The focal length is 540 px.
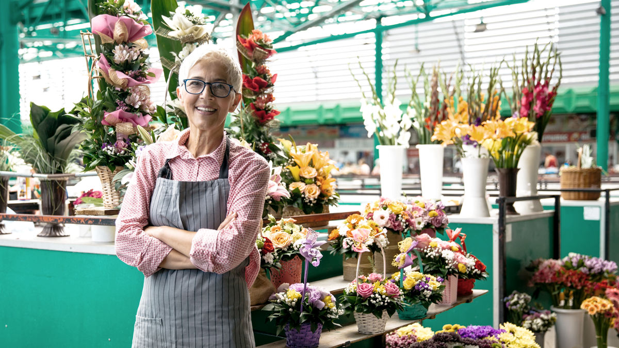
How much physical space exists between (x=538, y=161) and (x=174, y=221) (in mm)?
3663

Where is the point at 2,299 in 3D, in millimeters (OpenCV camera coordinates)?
(-1423, 584, 2518)

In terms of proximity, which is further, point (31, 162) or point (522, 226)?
point (522, 226)

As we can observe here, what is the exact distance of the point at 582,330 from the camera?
397 centimetres

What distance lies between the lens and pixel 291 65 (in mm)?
19594

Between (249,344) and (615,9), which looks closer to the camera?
(249,344)

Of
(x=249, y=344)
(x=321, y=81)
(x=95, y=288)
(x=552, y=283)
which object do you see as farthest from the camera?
(x=321, y=81)

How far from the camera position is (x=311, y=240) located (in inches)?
72.0

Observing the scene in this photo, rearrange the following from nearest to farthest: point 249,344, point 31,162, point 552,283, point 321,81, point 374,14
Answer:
1. point 249,344
2. point 31,162
3. point 552,283
4. point 374,14
5. point 321,81

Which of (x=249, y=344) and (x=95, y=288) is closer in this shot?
(x=249, y=344)

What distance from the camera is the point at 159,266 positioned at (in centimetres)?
144

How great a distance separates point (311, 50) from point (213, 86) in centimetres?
1800

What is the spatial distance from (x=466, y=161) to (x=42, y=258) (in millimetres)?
2743

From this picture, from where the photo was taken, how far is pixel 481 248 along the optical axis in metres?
3.85

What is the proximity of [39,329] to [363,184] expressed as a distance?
5.75 metres

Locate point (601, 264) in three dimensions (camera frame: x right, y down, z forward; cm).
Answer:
(218, 68, 406)

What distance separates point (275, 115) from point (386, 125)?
1.38 m

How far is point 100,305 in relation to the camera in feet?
7.13

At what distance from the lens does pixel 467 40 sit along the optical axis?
16.5m

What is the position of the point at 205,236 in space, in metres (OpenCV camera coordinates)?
(-0.26, 0.16, 1.37)

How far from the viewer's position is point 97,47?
2.33 metres

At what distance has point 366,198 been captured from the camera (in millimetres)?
7465

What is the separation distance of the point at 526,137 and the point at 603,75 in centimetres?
651
